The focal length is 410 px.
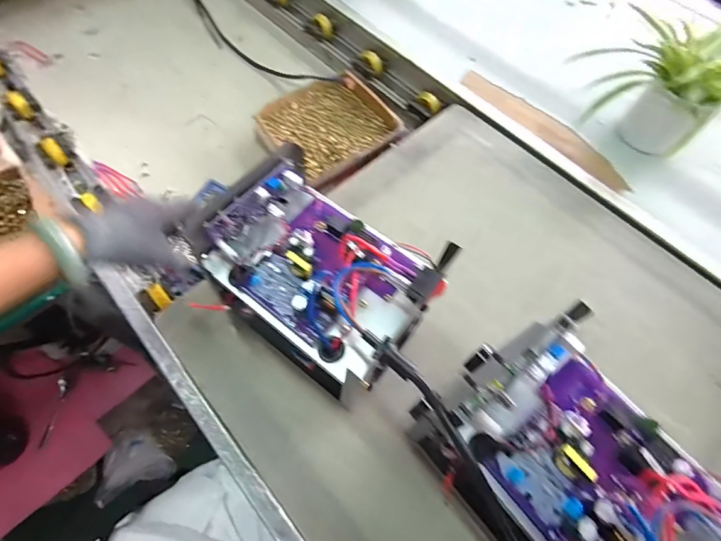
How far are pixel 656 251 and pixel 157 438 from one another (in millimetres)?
1186

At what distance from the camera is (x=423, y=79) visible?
30.09 inches

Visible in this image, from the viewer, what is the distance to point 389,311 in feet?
1.347

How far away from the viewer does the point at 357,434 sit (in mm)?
479

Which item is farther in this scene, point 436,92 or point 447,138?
point 436,92

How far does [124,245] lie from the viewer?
373mm

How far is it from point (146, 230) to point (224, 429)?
9.52 inches

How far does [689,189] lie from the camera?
656 millimetres

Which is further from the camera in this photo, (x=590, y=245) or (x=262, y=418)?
(x=590, y=245)

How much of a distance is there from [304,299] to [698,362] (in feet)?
1.683

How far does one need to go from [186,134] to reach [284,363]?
0.511 m

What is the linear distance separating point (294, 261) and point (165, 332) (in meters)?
0.236

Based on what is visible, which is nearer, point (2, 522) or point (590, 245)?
point (590, 245)

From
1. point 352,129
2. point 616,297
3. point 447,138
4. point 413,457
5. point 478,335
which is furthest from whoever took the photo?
point 352,129

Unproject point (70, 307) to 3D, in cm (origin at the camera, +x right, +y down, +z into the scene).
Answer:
(-41.5, 5.3, 55.5)

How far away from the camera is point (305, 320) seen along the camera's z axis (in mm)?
385

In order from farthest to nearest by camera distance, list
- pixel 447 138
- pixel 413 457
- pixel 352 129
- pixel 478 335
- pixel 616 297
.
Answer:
pixel 352 129 > pixel 447 138 > pixel 616 297 > pixel 478 335 > pixel 413 457

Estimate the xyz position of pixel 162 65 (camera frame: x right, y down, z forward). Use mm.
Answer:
(-419, -432, 837)

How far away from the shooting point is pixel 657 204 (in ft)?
2.240

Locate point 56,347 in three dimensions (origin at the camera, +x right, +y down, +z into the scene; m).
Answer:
(-0.600, 0.152, 0.764)

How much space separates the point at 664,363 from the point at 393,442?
0.366 m

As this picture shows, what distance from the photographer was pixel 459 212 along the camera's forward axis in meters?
0.610

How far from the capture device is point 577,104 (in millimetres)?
703
